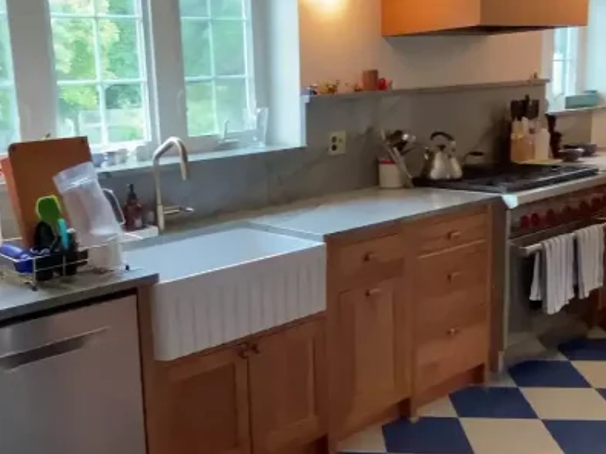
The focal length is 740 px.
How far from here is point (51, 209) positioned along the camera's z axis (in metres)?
1.94

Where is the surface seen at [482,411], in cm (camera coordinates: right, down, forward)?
(69, 72, 303)

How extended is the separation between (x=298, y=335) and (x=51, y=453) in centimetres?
89

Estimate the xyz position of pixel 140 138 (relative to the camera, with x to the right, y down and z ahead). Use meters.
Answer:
(-0.63, -0.34, 2.80)

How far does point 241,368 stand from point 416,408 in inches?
38.2

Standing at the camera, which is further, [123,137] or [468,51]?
[468,51]

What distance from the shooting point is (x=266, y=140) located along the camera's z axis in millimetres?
3183

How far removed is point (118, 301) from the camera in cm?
192

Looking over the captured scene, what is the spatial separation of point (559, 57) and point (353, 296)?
8.91 ft

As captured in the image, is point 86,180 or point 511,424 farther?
point 511,424

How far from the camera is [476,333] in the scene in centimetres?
317

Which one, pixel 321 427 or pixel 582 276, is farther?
pixel 582 276

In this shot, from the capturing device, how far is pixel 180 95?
2.88 meters

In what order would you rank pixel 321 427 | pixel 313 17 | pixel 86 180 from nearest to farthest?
pixel 86 180 < pixel 321 427 < pixel 313 17

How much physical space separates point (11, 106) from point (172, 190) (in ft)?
2.10

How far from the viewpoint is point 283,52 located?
3111 mm

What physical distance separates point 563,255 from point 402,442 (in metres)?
1.13

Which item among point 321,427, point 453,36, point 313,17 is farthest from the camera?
point 453,36

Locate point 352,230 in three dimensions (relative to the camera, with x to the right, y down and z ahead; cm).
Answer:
(15, 1, 254)

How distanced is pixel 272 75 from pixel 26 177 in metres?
1.42

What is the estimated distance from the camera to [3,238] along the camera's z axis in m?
2.29

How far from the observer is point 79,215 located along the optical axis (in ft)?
6.50

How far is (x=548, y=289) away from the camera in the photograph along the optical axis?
327cm
